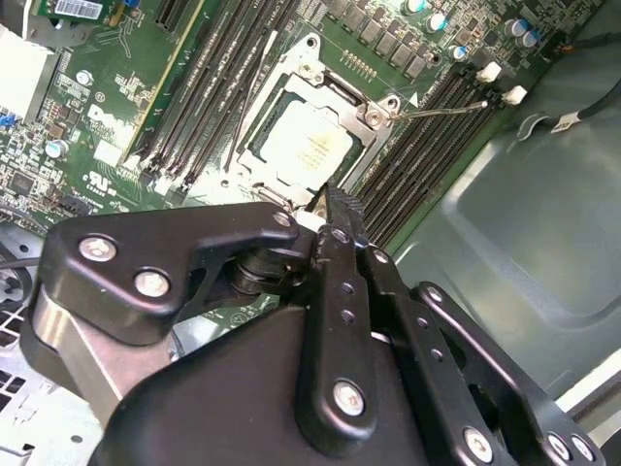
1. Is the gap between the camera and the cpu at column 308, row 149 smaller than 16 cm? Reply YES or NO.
NO
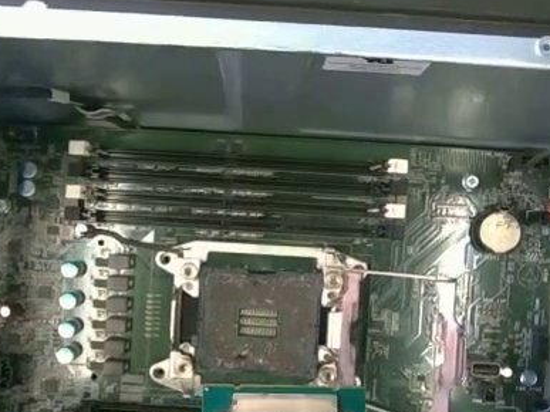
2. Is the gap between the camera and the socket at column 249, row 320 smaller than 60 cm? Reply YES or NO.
YES
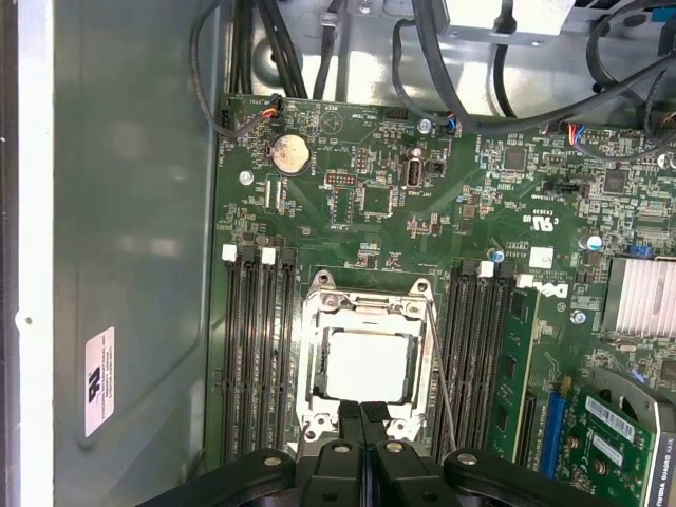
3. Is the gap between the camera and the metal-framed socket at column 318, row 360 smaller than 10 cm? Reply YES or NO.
NO
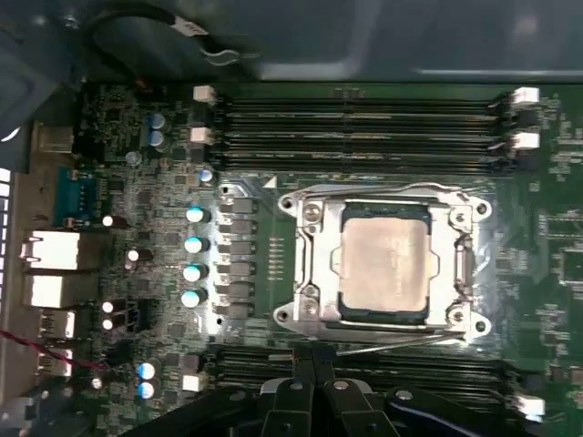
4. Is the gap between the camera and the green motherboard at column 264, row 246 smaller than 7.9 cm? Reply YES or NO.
NO
